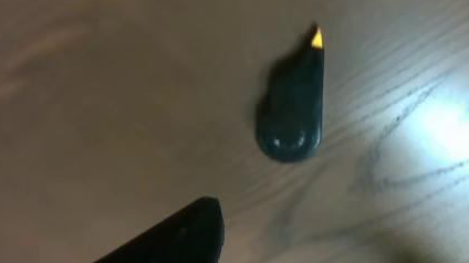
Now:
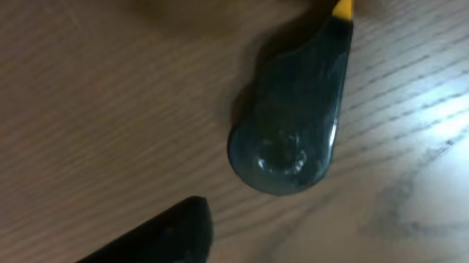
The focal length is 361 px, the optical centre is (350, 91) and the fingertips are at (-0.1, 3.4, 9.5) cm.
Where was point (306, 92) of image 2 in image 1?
[301, 96]
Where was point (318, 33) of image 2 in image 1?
[303, 58]
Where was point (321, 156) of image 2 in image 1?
[314, 136]
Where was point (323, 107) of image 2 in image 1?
[312, 105]
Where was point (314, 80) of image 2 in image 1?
[305, 88]
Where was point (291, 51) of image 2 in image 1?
[288, 70]
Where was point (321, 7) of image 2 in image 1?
[304, 41]
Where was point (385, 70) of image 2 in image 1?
[349, 75]
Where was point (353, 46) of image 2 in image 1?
[325, 64]
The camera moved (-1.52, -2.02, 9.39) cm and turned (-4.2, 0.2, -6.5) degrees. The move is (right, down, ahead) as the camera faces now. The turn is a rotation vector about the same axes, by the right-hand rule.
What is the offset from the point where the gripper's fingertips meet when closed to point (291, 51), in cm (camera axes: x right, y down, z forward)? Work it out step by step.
Same point in image 1: (288, 70)
Lens distortion: small
Corrected for the turn = (288, 70) rotated by (4.2, -0.2, 6.5) degrees = (291, 36)
Parallax in y = 36 - 51 = -15 px
Pixels from centre = 36 - 91 = -55 px
Depth = (focal length * move down - pixels from centre * move ahead) / parallax = (361 * (-2.02) - (-55) * 9.39) / (-15) = (-729.22 - (-516.45)) / (-15) = -212.77 / (-15) = 14.2 cm
Right of the camera = (x - centre x) * depth / focal length = (291 - 350) * 14.2 / 361 = -2.3 cm
Down from the camera = (y - centre y) * depth / focal length = (51 - 91) * 14.2 / 361 = -1.6 cm
From the fingertips = (right, down, depth) - fingertips = (-2.3, -1.6, 14.2) - (-0.1, 3.4, 9.5) = (-2.2, -5.0, 4.7) cm
Between the fingers? no
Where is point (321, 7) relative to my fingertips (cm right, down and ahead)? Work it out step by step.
Same point in image 1: (304, 41)
Lens distortion: small
Corrected for the turn = (304, 41) rotated by (4.2, -0.2, 6.5) degrees = (310, 9)
Parallax in x = 310 - 321 = -11 px
Pixels from centre = 310 - 350 = -40 px
Depth = (focal length * move right - pixels from centre * move ahead) / parallax = (361 * (-1.52) - (-40) * 9.39) / (-11) = (-548.72 - (-375.6)) / (-11) = -173.12 / (-11) = 15.7 cm
Right of the camera = (x - centre x) * depth / focal length = (321 - 350) * 15.7 / 361 = -1.3 cm
Down from the camera = (y - centre y) * depth / focal length = (7 - 91) * 15.7 / 361 = -3.7 cm
From the fingertips = (right, down, depth) - fingertips = (-1.3, -3.7, 15.7) - (-0.1, 3.4, 9.5) = (-1.2, -7.1, 6.2) cm
Between the fingers? no
